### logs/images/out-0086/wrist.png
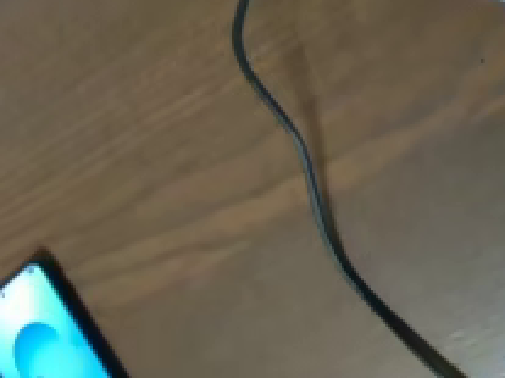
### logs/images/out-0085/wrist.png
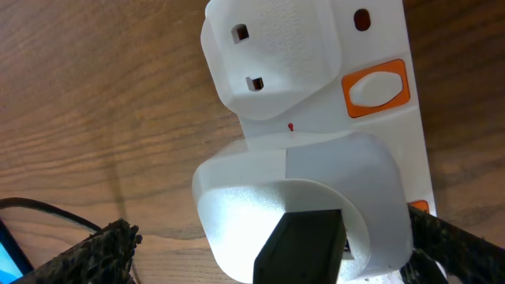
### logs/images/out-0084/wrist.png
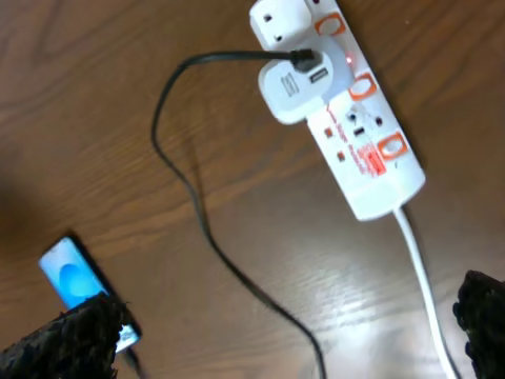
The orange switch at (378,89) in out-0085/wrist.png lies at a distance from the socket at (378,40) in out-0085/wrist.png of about 1.6cm.
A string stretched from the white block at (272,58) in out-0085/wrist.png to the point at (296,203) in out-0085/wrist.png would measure 5.0cm.
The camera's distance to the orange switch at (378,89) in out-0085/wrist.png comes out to 8.6cm.
